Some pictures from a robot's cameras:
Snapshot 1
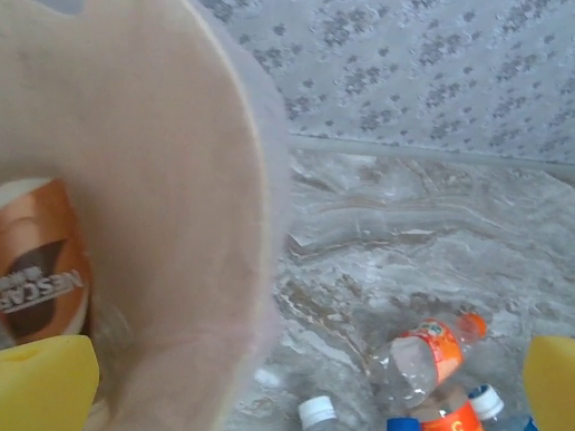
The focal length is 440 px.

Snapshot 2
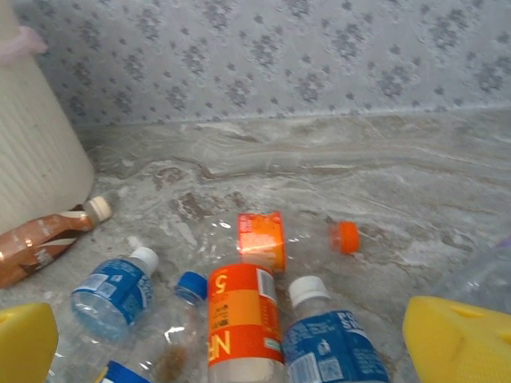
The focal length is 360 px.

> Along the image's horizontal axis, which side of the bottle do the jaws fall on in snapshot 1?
left
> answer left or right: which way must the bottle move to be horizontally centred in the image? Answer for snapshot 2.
right
